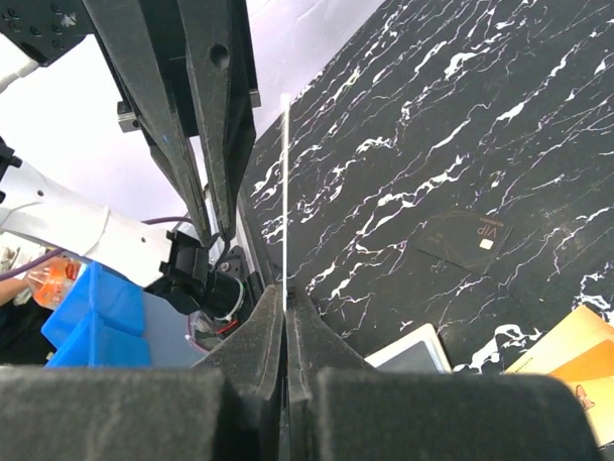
Point [152, 125] — depth, in centimeters?

18.7

Point [596, 233] — depth, in centimeters?

35.3

Point [339, 208] — depth, in centimeters?

57.9

Point [531, 324] — depth, in centimeters?

35.6

Point [319, 269] — depth, in centimeters?

55.3

Point [116, 311] — depth, in centimeters?

76.6

Guess how far point [579, 142] is from the lens. Measure in centimeters.

39.5

